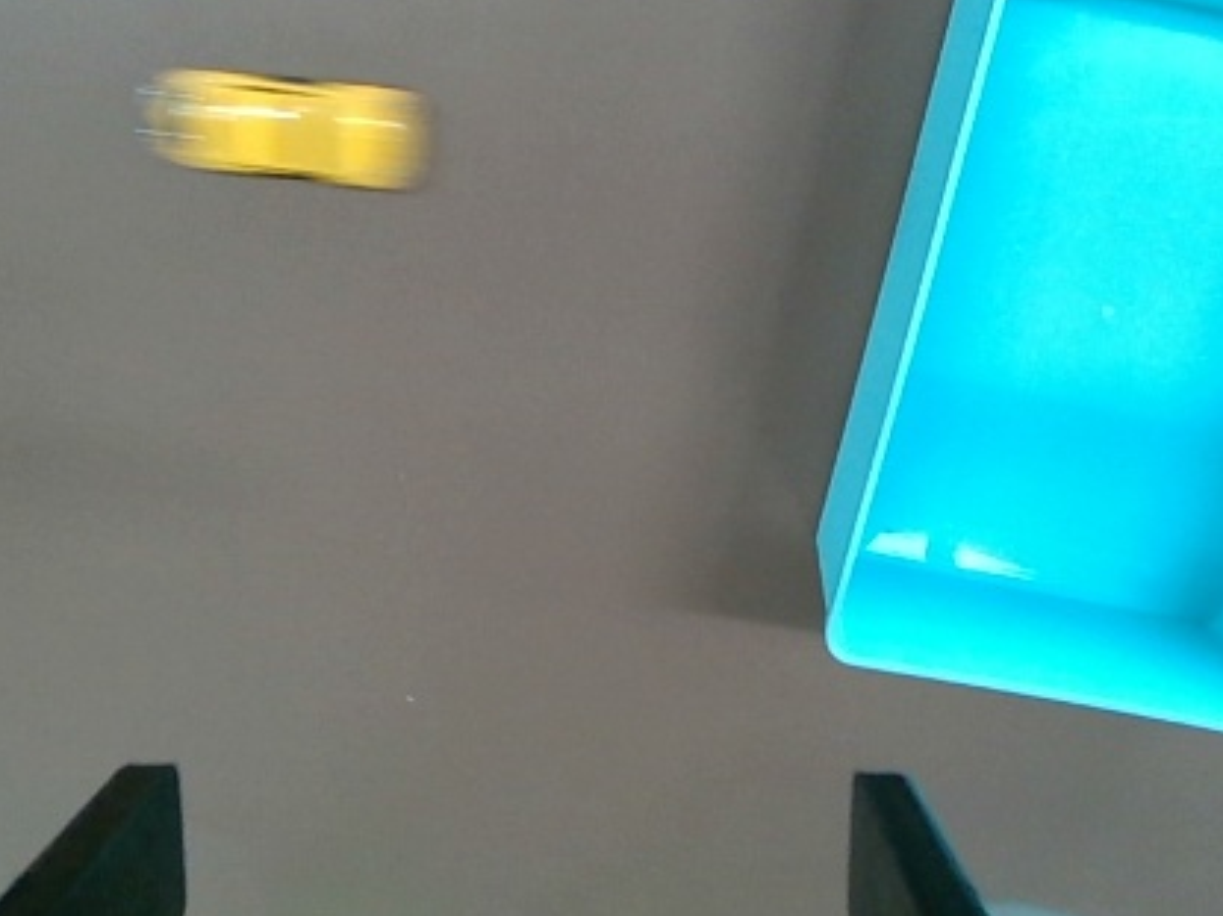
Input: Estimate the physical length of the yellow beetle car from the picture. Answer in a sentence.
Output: The actual length of the yellow beetle car is close to 137 millimeters.
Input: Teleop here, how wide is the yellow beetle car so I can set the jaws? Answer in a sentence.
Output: The true width of the yellow beetle car is 46 millimeters.
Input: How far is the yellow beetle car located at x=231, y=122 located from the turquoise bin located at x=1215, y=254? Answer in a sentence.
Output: The direct distance between the yellow beetle car located at x=231, y=122 and the turquoise bin located at x=1215, y=254 works out to 480 millimeters.
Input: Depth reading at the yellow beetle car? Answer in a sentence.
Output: The yellow beetle car lies at roughly 547 millimeters from the camera.
